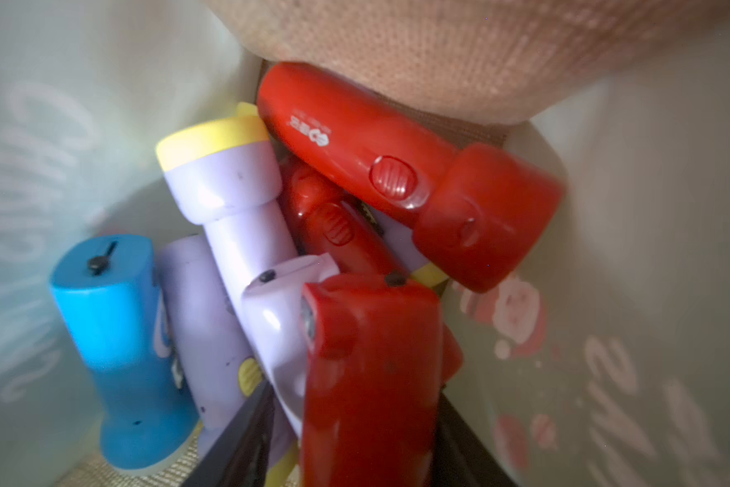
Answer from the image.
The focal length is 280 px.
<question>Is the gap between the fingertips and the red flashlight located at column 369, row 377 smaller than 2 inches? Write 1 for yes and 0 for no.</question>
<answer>1</answer>
